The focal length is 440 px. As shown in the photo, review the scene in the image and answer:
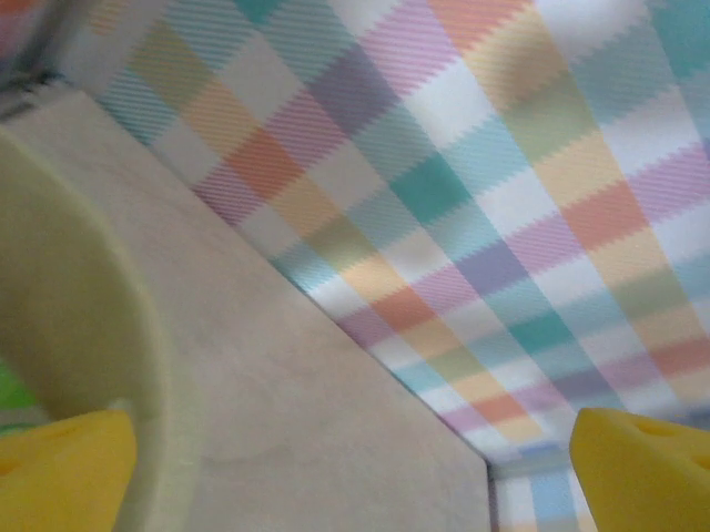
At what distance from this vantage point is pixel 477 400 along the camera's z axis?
92.3 cm

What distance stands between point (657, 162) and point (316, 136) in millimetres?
443

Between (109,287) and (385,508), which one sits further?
(385,508)

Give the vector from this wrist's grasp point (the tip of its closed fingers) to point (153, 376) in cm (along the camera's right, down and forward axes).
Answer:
(-9.0, 1.5, 10.5)

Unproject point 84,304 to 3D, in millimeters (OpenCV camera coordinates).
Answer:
(-133, 18, 217)

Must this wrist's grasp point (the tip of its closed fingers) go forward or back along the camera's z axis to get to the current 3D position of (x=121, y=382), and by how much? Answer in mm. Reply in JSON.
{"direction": "forward", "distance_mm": 114}

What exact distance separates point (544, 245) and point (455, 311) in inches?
7.60

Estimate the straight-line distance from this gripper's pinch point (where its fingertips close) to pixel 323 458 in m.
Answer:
0.617

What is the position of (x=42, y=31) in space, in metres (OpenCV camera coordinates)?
(-0.384, -0.296, 0.541)

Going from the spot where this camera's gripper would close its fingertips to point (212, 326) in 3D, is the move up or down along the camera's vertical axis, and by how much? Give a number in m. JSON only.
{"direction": "down", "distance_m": 0.046}

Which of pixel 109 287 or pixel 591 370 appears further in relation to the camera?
pixel 591 370

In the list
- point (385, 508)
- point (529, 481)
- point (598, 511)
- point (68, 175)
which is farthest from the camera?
point (529, 481)

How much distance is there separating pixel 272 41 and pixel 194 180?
25.0 centimetres

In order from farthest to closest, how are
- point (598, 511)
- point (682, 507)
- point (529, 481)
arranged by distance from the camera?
point (529, 481) > point (598, 511) > point (682, 507)

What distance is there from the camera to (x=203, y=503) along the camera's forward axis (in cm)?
48.7

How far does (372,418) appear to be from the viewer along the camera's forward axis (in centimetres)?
78.6

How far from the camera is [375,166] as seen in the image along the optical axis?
0.616 meters

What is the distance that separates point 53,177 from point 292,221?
503 mm

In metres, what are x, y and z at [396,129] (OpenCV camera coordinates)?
(0.064, -0.184, 0.577)

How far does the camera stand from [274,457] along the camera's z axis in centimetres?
58.7

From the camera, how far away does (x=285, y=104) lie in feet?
1.901

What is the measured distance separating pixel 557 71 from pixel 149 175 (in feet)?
1.822

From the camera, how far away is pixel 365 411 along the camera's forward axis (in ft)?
2.554

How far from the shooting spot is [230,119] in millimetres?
604

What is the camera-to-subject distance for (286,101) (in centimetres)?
57.7

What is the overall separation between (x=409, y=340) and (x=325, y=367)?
0.182 metres

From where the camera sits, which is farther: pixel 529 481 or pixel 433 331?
pixel 529 481
